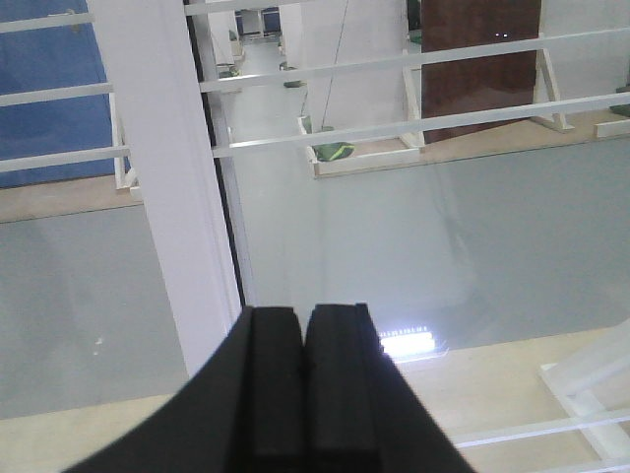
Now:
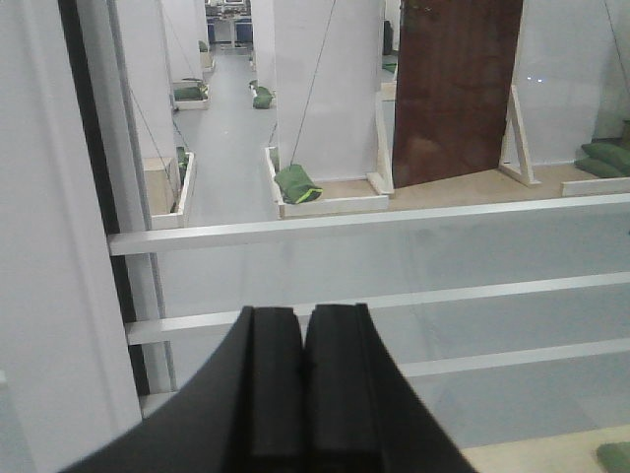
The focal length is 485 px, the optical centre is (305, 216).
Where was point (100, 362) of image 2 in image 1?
[183, 102]
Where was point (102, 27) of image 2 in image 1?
out of view
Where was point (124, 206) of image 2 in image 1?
out of view
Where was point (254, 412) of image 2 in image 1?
on the gripper
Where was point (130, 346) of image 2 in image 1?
[202, 95]
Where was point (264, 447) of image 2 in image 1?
on the gripper
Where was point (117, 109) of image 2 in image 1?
out of view
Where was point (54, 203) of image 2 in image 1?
out of view
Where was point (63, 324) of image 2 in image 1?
[157, 69]
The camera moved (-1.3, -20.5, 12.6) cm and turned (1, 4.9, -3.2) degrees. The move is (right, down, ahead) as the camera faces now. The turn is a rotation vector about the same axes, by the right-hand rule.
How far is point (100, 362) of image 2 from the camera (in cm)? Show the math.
Same point in image 1: (183, 102)
Lens distortion: small
Corrected for the turn = (183, 102) rotated by (-1, -4.9, 3.2) degrees = (145, 100)
Parallax in y = 100 − 362 = -262 px
Pixels from centre = 100 − 216 = -116 px
Depth = (focal length × move down − pixels from centre × move ahead) / parallax = (485 × (-20.5) − (-116) × 12.6) / (-262) = (-9942.5 − (-1461.6)) / (-262) = -8480.9 / (-262) = 32.4 cm
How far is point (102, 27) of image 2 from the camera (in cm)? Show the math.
Same point in image 1: out of view, so can't triangulate
Estimated depth ≈ 28.1 cm
